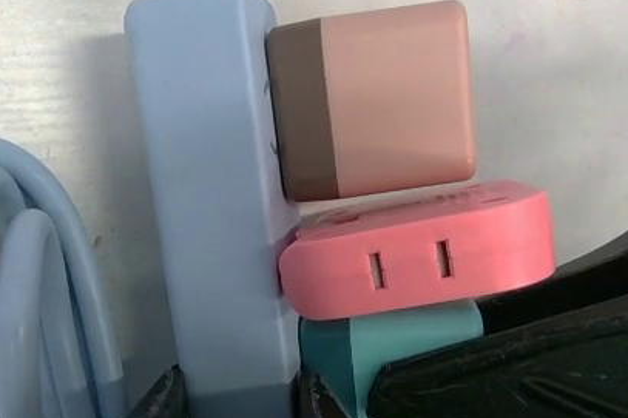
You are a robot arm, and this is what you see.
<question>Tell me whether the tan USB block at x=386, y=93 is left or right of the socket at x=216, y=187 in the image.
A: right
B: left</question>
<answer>A: right</answer>
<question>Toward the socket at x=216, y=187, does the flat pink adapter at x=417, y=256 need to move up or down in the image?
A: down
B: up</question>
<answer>B: up</answer>
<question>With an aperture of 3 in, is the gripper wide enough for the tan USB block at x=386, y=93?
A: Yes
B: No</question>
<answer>A: Yes</answer>
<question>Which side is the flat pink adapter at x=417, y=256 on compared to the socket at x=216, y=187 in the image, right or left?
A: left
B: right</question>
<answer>B: right</answer>
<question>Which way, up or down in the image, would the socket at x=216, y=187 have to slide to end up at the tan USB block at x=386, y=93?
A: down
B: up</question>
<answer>B: up</answer>
